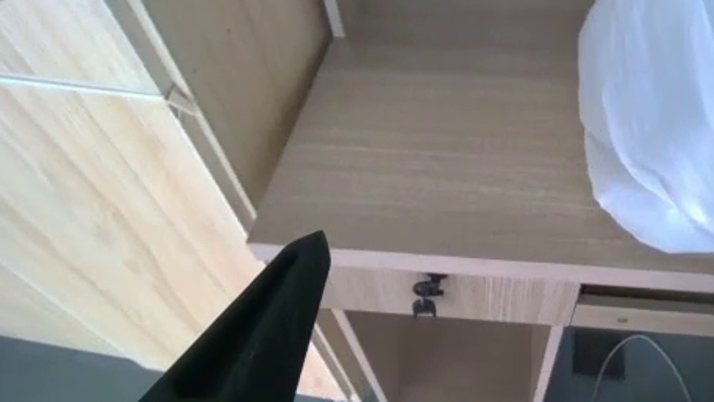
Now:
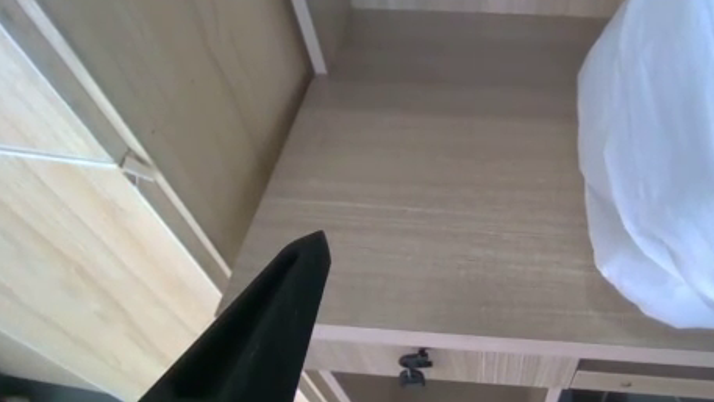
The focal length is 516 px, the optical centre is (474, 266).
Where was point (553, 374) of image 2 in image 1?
[556, 306]
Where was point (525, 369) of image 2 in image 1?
[529, 301]
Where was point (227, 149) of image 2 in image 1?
[255, 97]
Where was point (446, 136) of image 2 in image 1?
[455, 92]
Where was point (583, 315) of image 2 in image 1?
[582, 242]
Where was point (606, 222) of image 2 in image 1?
[604, 160]
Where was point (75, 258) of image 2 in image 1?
[113, 201]
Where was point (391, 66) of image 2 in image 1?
[403, 31]
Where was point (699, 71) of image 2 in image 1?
[685, 11]
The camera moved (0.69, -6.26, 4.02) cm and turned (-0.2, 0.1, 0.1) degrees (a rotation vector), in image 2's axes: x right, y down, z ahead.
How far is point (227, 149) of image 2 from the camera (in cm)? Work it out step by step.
Same point in image 1: (255, 97)
Lens distortion: small
Corrected for the turn = (255, 97) rotated by (0.2, -0.1, -0.1) degrees = (253, 95)
Shift in y = 95 - 149 = -54 px
Pixels from centre = 95 - 266 = -171 px
Depth = (focal length × move down - pixels from centre × move ahead) / shift = (516 × (-6.26) - (-171) × 4.02) / (-54) = (-3230.16 - (-687.42)) / (-54) = -2542.74 / (-54) = 47.1 cm
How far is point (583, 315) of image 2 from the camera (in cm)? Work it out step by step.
Same point in image 1: (582, 242)
Lens distortion: small
Corrected for the turn = (582, 242) rotated by (0.2, -0.1, -0.1) degrees = (581, 240)
Shift in y = 240 - 315 = -75 px
Pixels from centre = 240 - 266 = -26 px
Depth = (focal length × move down - pixels from centre × move ahead) / shift = (516 × (-6.26) - (-26) × 4.02) / (-75) = (-3230.16 - (-104.52)) / (-75) = -3125.64 / (-75) = 41.7 cm
